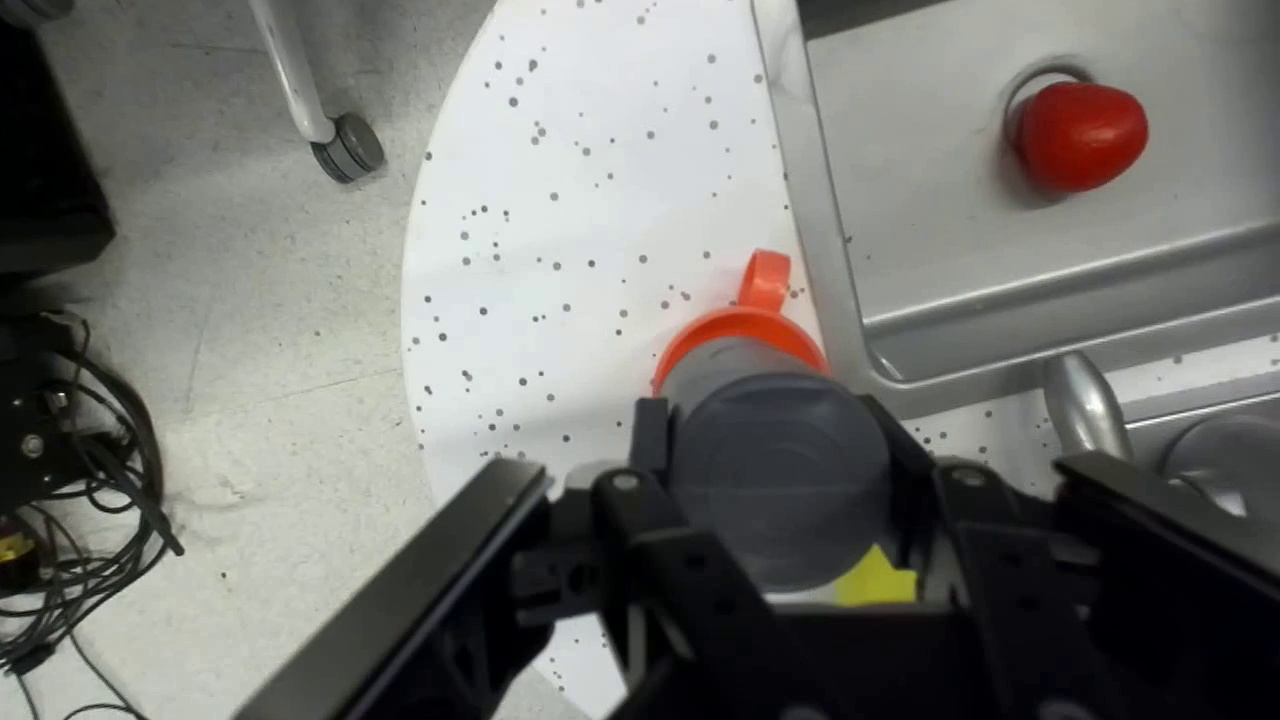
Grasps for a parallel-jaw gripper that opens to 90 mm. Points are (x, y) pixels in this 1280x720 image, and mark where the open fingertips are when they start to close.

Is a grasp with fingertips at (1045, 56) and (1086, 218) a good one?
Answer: Yes

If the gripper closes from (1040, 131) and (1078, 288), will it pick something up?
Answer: No

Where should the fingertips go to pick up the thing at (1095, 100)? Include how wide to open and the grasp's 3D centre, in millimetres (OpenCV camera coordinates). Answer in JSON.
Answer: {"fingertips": [[1065, 57], [1067, 217]], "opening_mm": 65, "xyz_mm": [179, -93, 308]}

